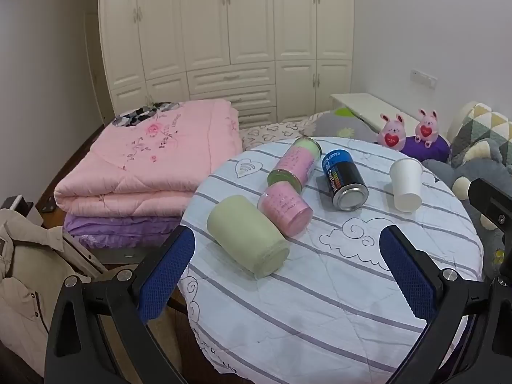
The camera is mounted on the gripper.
(1) Is the white paper cup most distant from the left or right edge of the photo?
Solution: Left
(2) To put the white paper cup at the image centre by sliding the object itself, should it move left or right?
Solution: Left
